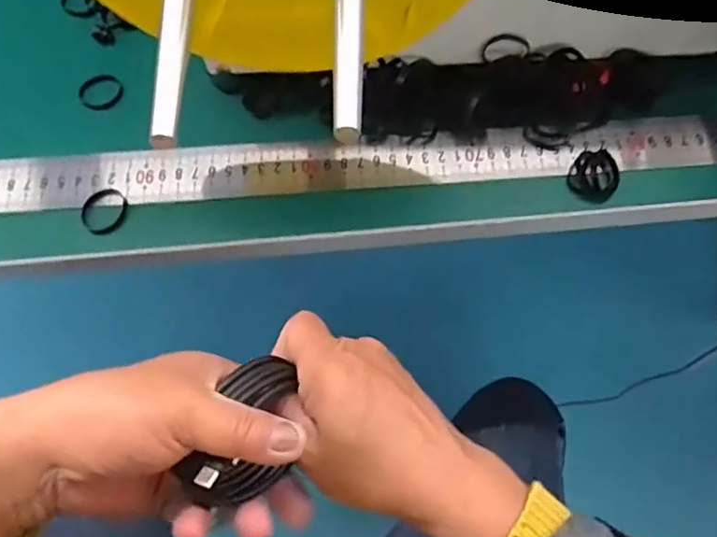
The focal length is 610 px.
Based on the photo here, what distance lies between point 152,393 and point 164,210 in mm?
164

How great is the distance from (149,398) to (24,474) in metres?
0.053

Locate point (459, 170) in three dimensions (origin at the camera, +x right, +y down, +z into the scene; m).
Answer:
(0.061, -0.060, 0.372)

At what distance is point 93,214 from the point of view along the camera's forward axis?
36.2cm

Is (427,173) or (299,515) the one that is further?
(427,173)

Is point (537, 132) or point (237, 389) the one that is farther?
point (537, 132)

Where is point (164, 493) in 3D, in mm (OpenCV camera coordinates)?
(-84, 98, 267)

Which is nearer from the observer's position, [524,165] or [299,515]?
[299,515]

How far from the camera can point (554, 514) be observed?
0.260m

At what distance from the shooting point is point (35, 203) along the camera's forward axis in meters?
0.368

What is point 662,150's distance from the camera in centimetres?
37.6

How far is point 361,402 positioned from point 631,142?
24.6 centimetres

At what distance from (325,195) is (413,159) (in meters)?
0.058

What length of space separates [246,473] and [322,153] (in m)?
0.196

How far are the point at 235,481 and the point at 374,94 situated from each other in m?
0.239

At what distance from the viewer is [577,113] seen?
1.274ft

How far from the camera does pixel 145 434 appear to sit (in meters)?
0.227

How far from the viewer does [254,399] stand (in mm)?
267

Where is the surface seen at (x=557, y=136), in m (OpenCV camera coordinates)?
(0.124, -0.082, 0.380)

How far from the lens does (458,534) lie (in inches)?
9.81

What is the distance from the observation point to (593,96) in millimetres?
389

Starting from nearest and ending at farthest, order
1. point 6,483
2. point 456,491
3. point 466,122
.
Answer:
point 6,483
point 456,491
point 466,122

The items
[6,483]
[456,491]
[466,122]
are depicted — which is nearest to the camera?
[6,483]
